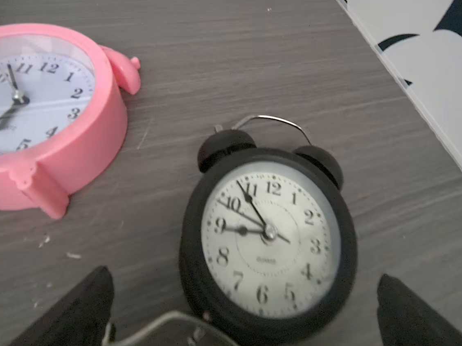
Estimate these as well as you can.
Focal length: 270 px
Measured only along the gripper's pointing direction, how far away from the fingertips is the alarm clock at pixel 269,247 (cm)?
2.9 cm
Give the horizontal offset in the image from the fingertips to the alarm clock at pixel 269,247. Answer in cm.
right by 0.7 cm
